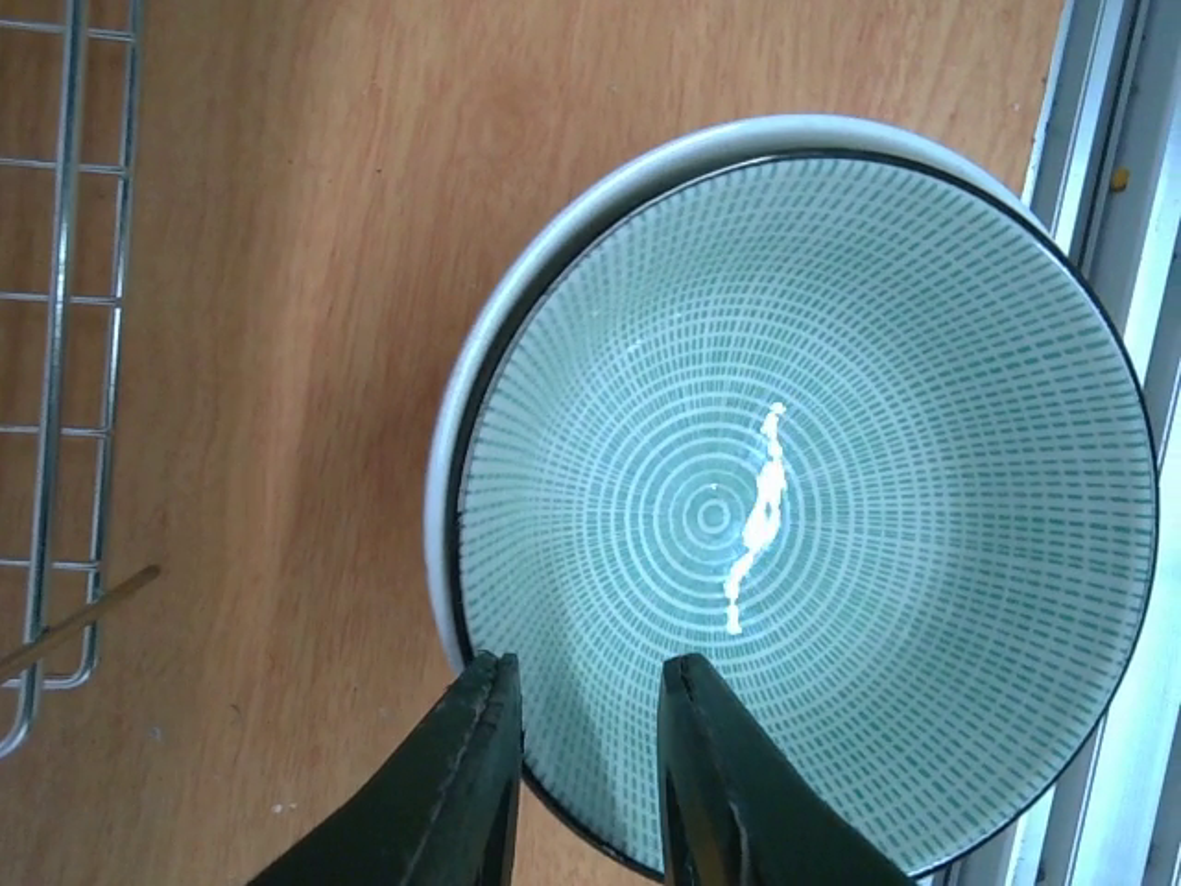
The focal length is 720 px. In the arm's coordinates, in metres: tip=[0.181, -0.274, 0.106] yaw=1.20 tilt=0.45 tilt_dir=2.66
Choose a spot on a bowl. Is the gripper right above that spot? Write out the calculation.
Bowl: pixel (794, 410)
Going straight down, the gripper lands at: (579, 619)
Offset right in the image ≈ 0.045 m
Offset up in the image ≈ 0.039 m
Image right, in the arm's axes = (cos(yaw), sin(yaw)) = (cos(1.20), sin(1.20)) = (0.362, 0.932)
Image up, in the arm's axes = (-sin(yaw), cos(yaw)) = (-0.932, 0.362)
Move = offset right × image right + offset up × image up = 0.045 × (0.362, 0.932) + 0.039 × (-0.932, 0.362) = (-0.020, 0.056) m
Target = tip + move = (0.181, -0.274) + (-0.020, 0.056) = (0.161, -0.218) m
Length of the move = √((-0.020)² + 0.056²) = 0.059 m
Lined up (within 0.02 m)? 0.059 ≥ 0.02, so no
